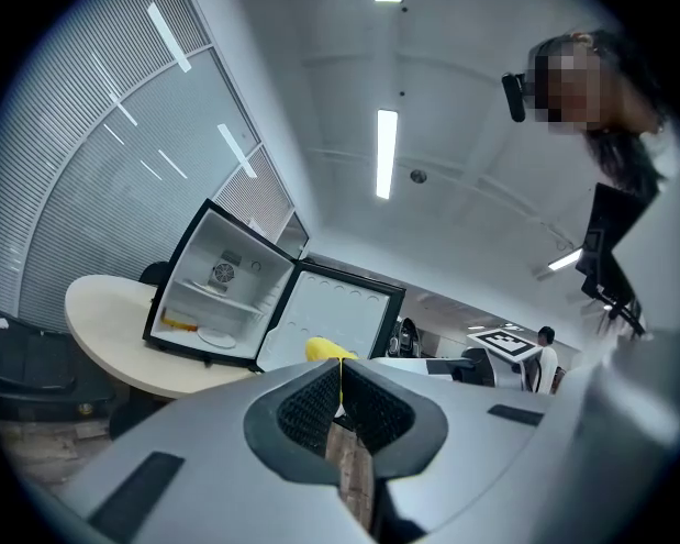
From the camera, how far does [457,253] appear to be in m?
2.787

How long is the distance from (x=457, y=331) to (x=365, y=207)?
3.610 m

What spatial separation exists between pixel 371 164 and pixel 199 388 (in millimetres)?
3008

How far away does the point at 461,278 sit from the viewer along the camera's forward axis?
2674mm

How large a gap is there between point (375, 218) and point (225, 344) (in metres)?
3.305

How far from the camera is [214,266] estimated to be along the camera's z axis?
58.2cm

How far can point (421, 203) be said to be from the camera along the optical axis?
281.1 centimetres

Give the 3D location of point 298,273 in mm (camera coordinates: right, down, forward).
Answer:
(-156, 4, 607)

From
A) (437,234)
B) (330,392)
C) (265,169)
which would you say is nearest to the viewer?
(330,392)

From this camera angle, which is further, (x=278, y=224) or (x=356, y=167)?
(x=356, y=167)

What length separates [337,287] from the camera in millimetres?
547

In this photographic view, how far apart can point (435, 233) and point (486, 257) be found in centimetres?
114.2

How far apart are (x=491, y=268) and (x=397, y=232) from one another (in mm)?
2032

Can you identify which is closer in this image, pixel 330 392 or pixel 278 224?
pixel 330 392

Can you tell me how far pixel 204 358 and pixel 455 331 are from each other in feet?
14.838

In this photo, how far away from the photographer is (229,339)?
1.808 ft

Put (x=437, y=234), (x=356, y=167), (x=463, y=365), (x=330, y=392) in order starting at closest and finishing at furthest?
(x=330, y=392), (x=463, y=365), (x=356, y=167), (x=437, y=234)

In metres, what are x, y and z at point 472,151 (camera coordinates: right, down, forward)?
(1.817, -1.662, 1.613)

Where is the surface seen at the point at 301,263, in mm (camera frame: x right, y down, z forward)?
(-147, -34, 623)

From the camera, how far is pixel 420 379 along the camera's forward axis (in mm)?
71

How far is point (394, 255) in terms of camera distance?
9.875ft

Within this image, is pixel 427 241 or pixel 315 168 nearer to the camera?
pixel 315 168

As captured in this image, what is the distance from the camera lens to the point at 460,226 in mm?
2816
